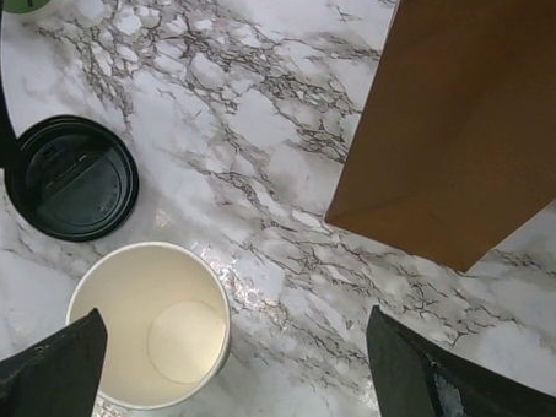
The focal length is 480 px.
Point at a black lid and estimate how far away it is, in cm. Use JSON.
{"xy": [71, 185], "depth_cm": 36.9}
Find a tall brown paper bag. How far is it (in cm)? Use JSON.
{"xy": [508, 87], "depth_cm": 19.6}
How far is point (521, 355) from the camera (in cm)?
33.7
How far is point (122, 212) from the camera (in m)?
0.359
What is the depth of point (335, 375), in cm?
34.3
